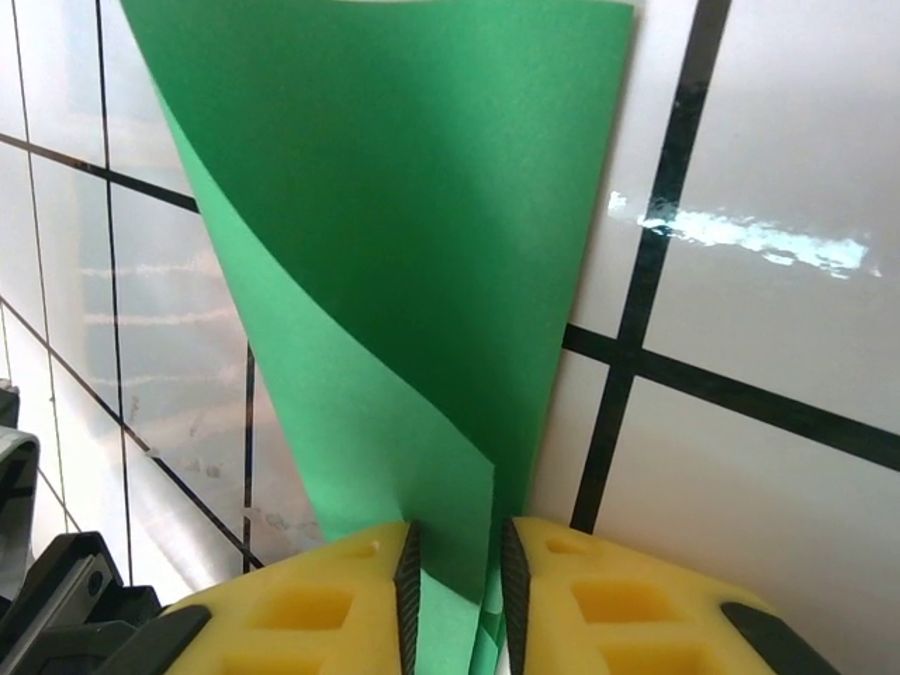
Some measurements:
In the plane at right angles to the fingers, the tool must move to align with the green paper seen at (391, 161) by one centimetre left and six centimetres up.
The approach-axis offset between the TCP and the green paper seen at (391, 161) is two centimetres.
